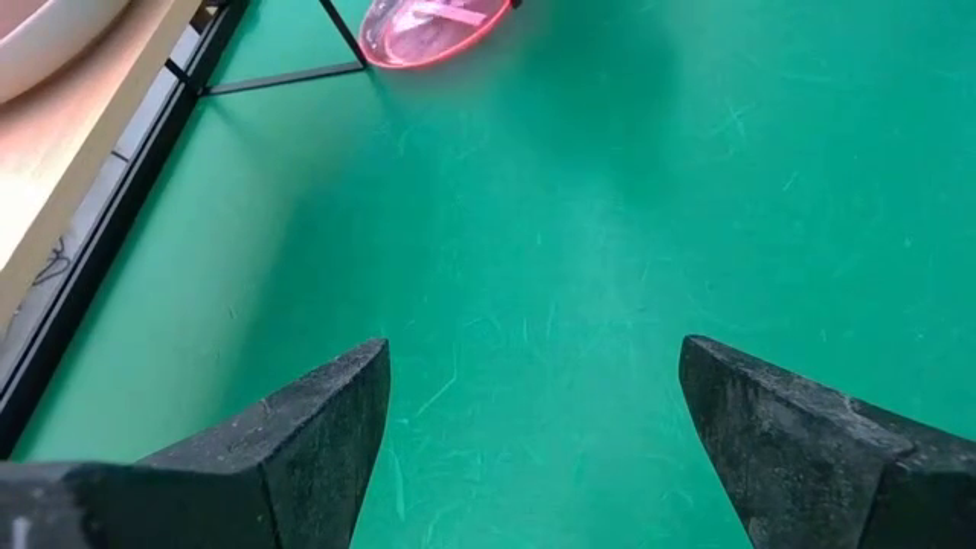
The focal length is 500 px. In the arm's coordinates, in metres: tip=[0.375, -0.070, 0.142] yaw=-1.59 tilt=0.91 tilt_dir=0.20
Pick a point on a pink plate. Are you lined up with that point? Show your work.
Pink plate: at (435, 28)
Where the gripper would land, going straight down: (597, 473)
Error right in the picture ≈ -0.098 m
Error up in the picture ≈ 0.366 m
Picture right, in the arm's axes = (cos(yaw), sin(yaw)) = (cos(-1.59), sin(-1.59)) = (-0.019, -1.000)
Picture up, in the arm's axes = (-sin(yaw), cos(yaw)) = (1.000, -0.019)
Move = error right × picture right + error up × picture up = -0.098 × (-0.019, -1.000) + 0.366 × (1.000, -0.019) = (0.368, 0.091) m
Target = tip + move = (0.375, -0.070) + (0.368, 0.091) = (0.743, 0.021) m
Length of the move = √(0.368² + 0.091²) = 0.379 m
Lined up (within 0.02 m)? 0.379 ≥ 0.02, so no
